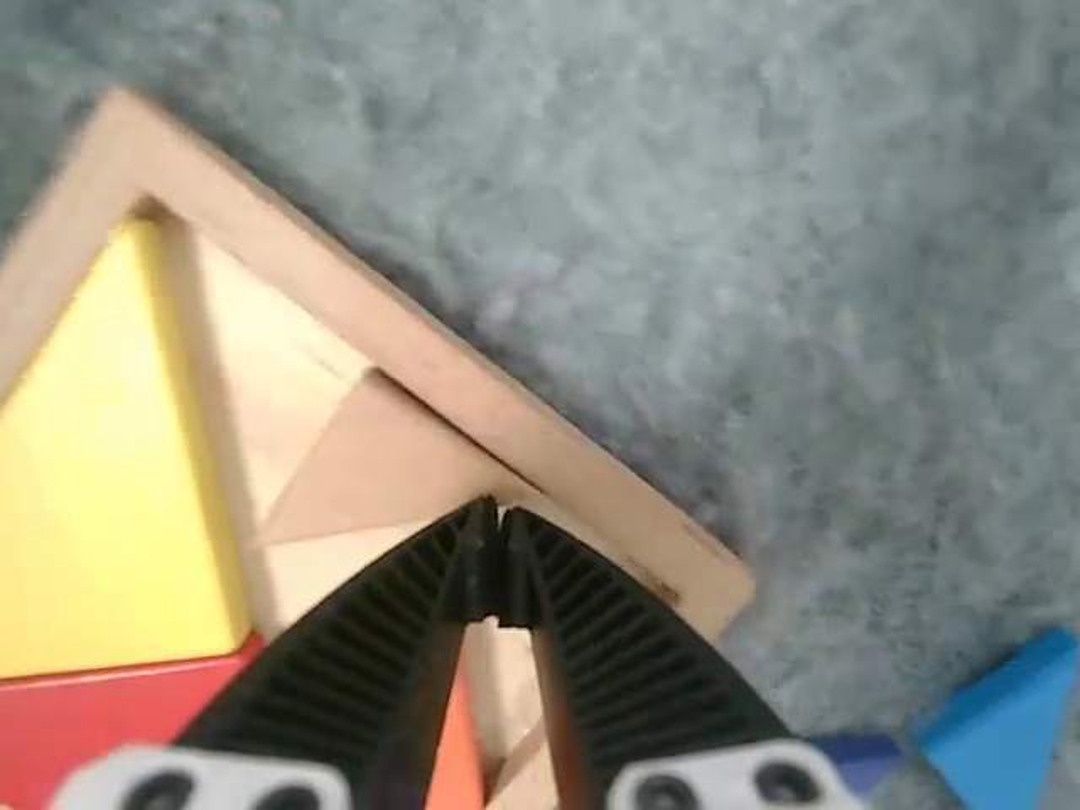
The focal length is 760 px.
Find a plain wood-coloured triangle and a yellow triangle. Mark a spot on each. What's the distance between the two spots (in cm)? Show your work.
Plain wood-coloured triangle: at (363, 464), depth ≈ 12.5 cm
Yellow triangle: at (102, 475), depth ≈ 11.8 cm
Offset in the image plane ≈ 3.8 cm
Depth offset = 12.5 − 11.8 = 0.7 cm
Total distance = √(offset in the image plane² + depth offset²) = √(3.8² + 0.7²) = 3.9 cm
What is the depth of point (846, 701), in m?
0.15
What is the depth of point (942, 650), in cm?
14.4
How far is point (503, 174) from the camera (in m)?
0.12
